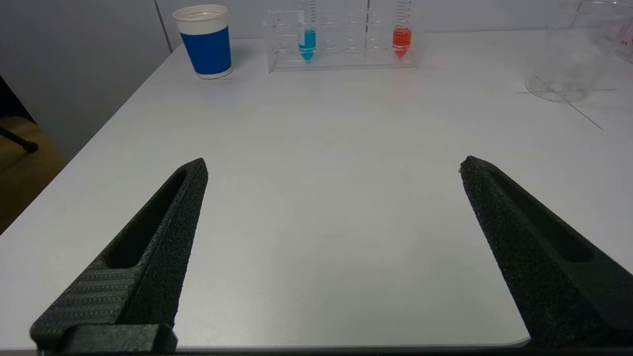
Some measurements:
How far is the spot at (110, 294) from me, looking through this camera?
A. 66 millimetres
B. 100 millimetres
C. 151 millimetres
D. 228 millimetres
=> A
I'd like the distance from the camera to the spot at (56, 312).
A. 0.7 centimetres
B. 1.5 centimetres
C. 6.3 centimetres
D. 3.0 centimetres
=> C
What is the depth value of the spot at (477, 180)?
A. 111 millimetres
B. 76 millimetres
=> A
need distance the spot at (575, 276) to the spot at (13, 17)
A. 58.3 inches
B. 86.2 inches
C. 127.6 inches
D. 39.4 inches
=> D
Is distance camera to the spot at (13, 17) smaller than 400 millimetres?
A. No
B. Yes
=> A
